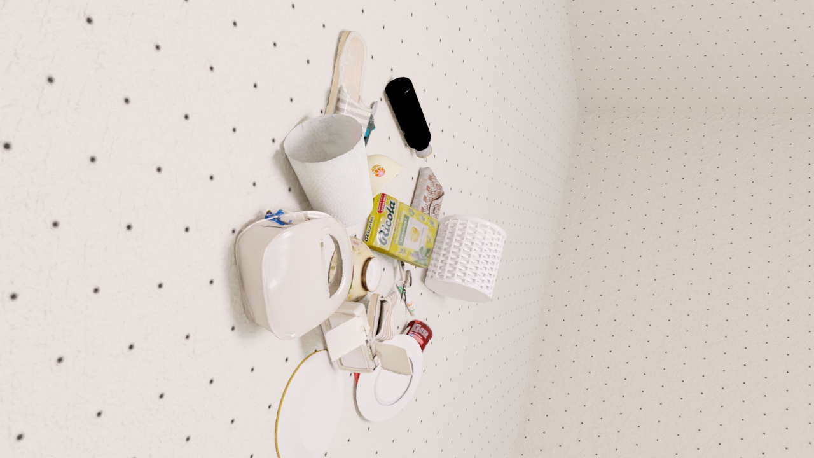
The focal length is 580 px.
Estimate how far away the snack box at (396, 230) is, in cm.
129.6
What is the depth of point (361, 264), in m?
1.150
